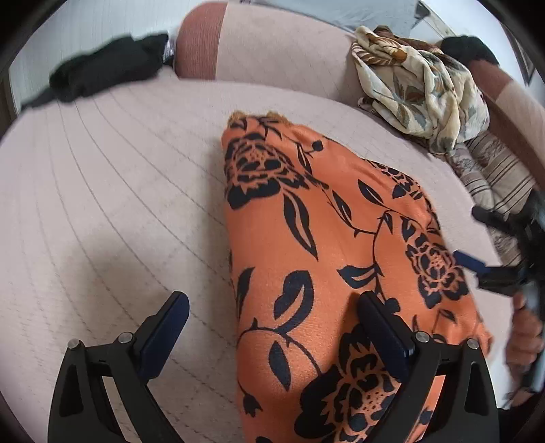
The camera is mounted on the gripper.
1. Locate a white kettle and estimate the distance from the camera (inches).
Not found
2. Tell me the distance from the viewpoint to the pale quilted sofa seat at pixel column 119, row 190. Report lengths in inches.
6.0 inches
